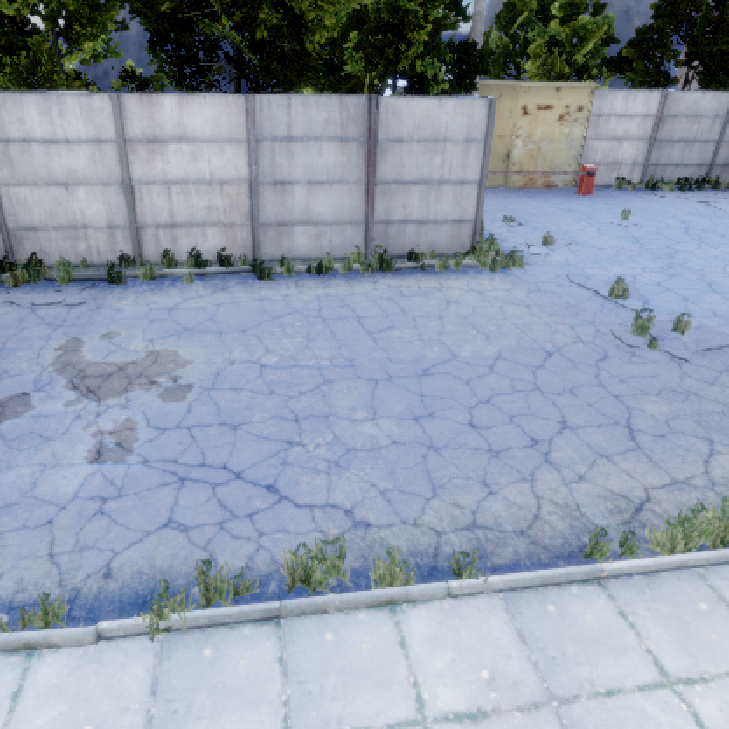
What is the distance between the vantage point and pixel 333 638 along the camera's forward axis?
480cm

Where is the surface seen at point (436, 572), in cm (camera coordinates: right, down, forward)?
(67, 197, 547)

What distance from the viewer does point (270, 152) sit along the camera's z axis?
1241cm

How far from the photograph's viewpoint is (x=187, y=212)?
12501 millimetres

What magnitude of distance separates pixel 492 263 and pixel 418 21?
20.7 ft

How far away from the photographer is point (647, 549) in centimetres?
588

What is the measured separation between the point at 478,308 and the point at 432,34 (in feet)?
24.4

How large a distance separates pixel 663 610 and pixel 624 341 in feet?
19.0

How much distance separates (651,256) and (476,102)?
631 centimetres

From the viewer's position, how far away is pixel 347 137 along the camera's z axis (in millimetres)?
12606

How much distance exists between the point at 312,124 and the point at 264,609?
34.8 feet

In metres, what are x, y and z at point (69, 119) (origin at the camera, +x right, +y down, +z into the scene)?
(-6.15, -5.09, 11.08)

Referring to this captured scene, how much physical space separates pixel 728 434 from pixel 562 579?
398cm

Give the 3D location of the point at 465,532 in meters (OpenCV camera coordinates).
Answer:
(1.03, 1.72, 5.95)

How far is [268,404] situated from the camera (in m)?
7.88

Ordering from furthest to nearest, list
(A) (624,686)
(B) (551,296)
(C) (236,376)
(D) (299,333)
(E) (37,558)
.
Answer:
(B) (551,296), (D) (299,333), (C) (236,376), (E) (37,558), (A) (624,686)

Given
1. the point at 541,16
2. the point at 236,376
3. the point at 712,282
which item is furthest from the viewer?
the point at 541,16

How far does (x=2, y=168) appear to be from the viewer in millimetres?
11269

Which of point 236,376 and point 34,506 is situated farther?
point 236,376

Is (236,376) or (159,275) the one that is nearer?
(236,376)

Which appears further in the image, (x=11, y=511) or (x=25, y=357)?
(x=25, y=357)

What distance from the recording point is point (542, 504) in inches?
251

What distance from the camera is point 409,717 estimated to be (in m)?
4.29
